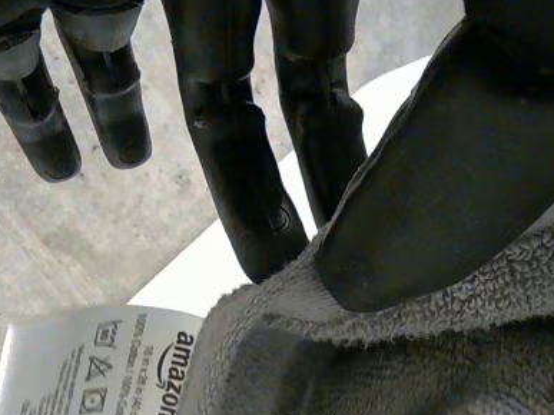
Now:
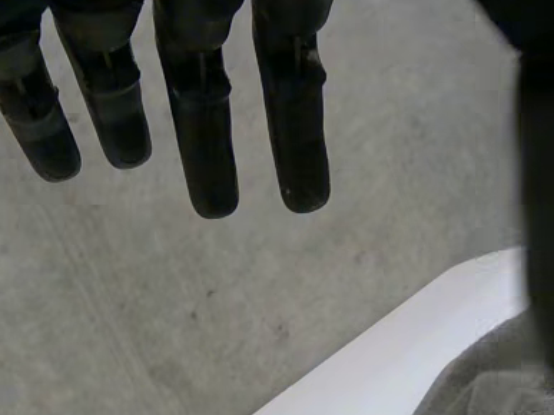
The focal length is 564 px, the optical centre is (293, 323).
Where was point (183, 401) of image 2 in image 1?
[87, 266]
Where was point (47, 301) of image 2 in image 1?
out of view
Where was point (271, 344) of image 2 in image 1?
[173, 194]
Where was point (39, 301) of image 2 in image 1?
out of view
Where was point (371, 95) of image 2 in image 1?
out of view
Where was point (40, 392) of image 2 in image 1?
out of view
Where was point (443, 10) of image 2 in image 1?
out of view
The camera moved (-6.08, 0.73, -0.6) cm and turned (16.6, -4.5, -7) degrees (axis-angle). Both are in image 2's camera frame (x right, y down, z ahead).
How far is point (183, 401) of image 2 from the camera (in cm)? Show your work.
Same point in image 1: (87, 266)
Lens distortion: small
Without the rotation = (87, 266) rotated by (-16.6, 4.5, 7) degrees = (133, 408)
Shift in x = 133 - 183 = -50 px
Pixels from centre = 133 - 293 = -160 px
Depth = (focal length · move right - pixels from centre · move ahead) / shift = (564 · (-6.08) - (-160) · (-0.6)) / (-50) = (-3429.12 - 96) / (-50) = -3525.12 / (-50) = 70.5 cm
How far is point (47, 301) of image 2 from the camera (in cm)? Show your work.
Same point in image 1: out of view, so can't triangulate
Estimated depth ≈ 61.1 cm
